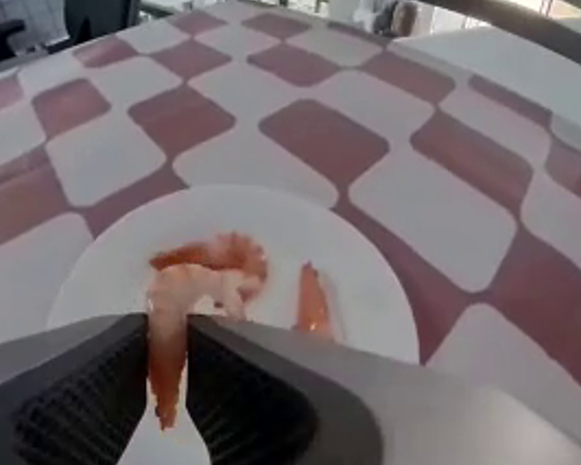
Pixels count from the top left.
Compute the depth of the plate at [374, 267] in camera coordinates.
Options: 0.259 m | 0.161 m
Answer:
0.161 m
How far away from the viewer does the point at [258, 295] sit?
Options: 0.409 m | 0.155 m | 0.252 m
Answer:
0.155 m
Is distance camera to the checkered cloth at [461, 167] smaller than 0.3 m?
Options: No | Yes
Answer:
Yes
